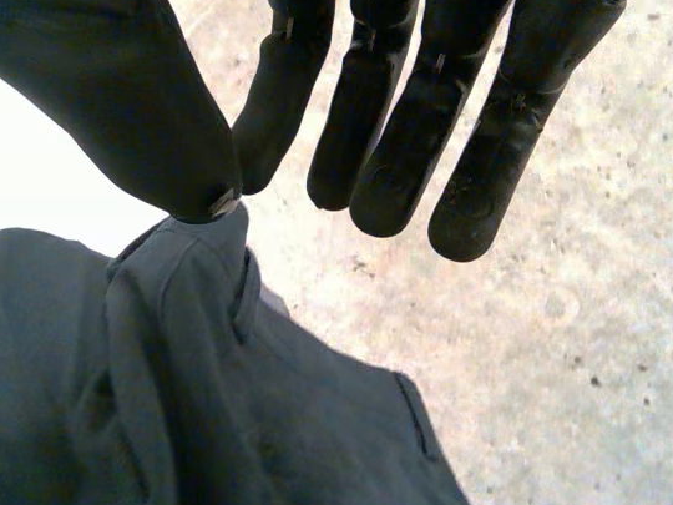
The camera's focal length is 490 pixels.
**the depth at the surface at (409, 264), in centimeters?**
Maybe 53.2 cm.

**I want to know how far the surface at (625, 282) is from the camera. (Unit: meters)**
It's roughly 0.460 m from the lens.

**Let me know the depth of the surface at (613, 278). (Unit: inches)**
18.3 in from the camera.

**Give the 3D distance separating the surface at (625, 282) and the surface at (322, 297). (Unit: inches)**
Just about 11.8 in.

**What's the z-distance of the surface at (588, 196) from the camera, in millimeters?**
Estimated at 478 mm.

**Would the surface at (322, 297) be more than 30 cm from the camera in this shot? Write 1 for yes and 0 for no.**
1

